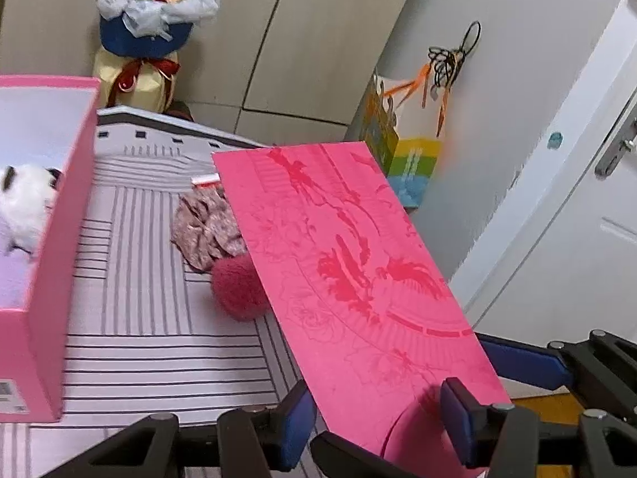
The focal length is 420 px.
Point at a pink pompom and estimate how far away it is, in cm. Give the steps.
Location: (239, 293)
Edge pixels: (224, 258), (250, 321)
Span in the image = sqrt((250 - 224)^2 + (321 - 258)^2) = 68 px
Actual span: about 5.7 cm
Depth = focal length * actual span / span in the image = 420 * 5.7 / 68 = 35.2 cm
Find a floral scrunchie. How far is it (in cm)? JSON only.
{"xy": [205, 231], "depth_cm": 34.4}
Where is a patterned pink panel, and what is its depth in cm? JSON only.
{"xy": [349, 259], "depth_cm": 18.5}
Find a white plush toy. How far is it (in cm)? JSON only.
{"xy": [25, 206], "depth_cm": 22.9}
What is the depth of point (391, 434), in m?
0.15
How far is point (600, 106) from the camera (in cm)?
64.7
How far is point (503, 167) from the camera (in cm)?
75.2
